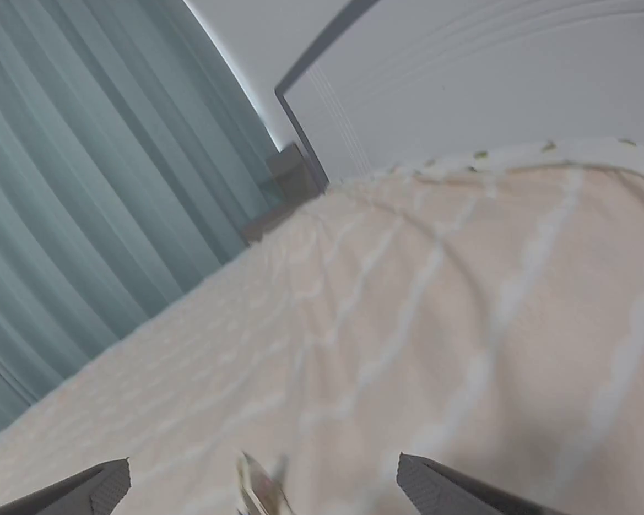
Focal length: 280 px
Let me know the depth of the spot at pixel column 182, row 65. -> About 1.122 m
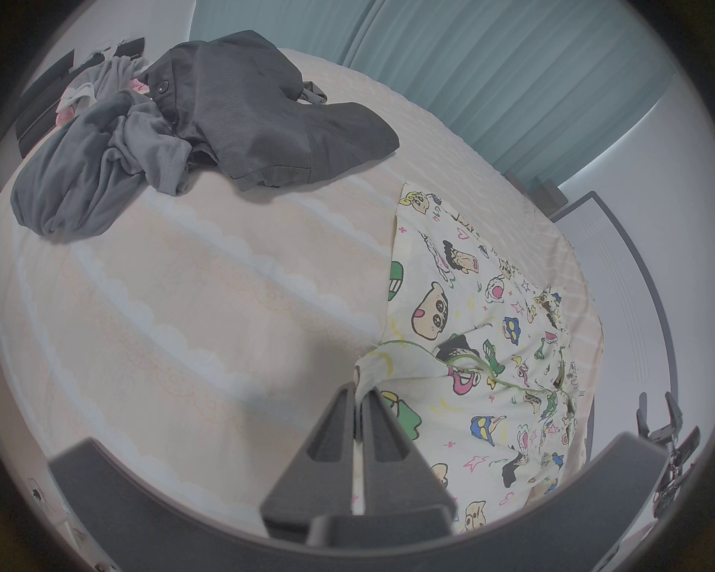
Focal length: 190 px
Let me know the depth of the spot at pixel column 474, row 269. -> About 0.230 m
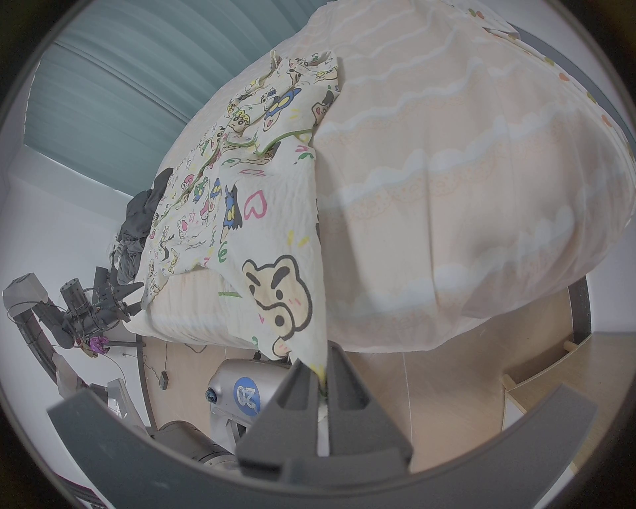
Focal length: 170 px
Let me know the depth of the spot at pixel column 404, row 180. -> About 0.100 m
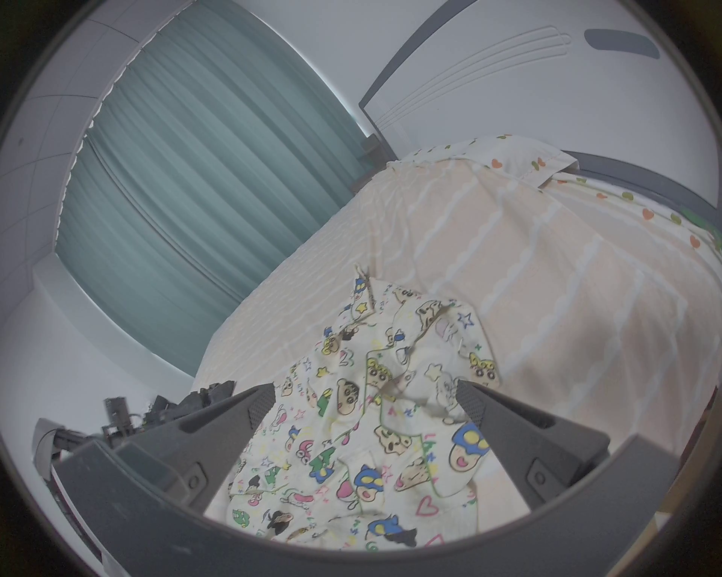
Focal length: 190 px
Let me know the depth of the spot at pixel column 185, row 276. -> About 1.399 m
